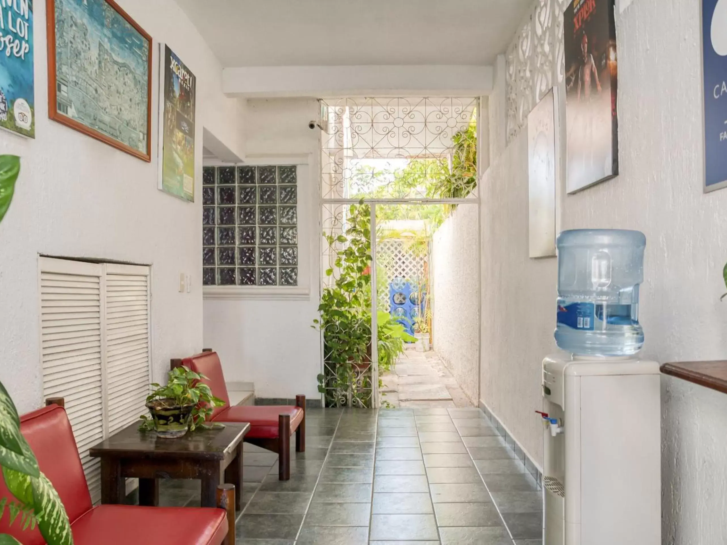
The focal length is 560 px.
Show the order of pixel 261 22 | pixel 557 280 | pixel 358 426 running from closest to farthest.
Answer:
1. pixel 557 280
2. pixel 261 22
3. pixel 358 426

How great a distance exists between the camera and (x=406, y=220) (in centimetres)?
979

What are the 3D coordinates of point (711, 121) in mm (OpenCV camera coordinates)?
(969, -421, 1570)

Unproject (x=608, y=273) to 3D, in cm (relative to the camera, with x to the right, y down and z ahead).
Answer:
(95, 0, 219)

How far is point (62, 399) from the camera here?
2164 millimetres

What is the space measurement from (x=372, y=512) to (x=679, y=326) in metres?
1.88

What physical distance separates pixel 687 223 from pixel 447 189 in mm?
4317

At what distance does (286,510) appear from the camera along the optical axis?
2998mm

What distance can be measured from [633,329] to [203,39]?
355 centimetres

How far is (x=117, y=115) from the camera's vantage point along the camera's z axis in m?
2.72

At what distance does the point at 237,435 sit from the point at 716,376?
211 centimetres

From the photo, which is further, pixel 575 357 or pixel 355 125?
pixel 355 125

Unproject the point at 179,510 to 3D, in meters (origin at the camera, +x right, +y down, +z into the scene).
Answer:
(-0.66, 0.85, 2.00)

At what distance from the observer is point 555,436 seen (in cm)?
191

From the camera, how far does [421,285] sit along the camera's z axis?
9752mm

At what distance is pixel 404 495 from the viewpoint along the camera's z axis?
126 inches

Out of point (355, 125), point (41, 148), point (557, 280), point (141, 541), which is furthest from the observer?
point (355, 125)

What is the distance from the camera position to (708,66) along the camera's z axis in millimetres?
1580

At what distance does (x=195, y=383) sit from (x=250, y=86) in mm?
2730

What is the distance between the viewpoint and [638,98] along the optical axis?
204cm

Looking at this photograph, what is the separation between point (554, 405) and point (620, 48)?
1.40m

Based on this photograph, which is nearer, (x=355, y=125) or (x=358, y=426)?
(x=358, y=426)

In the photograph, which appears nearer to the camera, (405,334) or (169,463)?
(169,463)
